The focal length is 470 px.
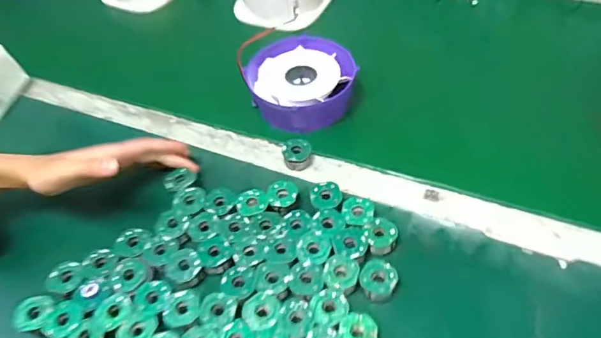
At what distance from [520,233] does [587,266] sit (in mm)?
59

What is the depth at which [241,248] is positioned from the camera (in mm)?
442

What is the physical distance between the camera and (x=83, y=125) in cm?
60.5

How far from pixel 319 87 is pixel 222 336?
0.999 feet

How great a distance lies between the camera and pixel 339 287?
1.335 ft

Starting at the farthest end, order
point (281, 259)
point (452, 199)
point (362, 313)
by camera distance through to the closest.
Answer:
point (452, 199), point (281, 259), point (362, 313)

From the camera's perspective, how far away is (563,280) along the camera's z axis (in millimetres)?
408

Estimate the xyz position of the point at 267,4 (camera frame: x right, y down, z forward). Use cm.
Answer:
(-4.9, -24.5, 70.5)

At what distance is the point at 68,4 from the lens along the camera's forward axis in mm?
1072

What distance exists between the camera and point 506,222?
17.90 inches

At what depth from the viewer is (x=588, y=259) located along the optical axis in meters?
0.424

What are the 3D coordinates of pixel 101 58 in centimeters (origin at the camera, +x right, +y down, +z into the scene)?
(-48.3, -26.8, 114.5)

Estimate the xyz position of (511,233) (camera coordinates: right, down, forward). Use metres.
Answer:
(0.200, 0.061, 0.447)

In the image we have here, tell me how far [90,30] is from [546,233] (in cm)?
106.1

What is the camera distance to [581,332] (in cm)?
38.2

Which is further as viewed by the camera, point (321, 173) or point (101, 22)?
point (101, 22)

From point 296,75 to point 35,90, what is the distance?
1.211 ft

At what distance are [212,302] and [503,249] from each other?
26.7 centimetres

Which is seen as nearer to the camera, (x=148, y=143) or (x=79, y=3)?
(x=148, y=143)

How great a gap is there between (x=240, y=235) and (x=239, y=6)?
42.9cm

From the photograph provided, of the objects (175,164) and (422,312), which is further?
(175,164)

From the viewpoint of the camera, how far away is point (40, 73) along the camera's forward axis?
107.9cm

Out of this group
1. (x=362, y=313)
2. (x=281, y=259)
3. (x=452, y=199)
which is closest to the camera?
(x=362, y=313)
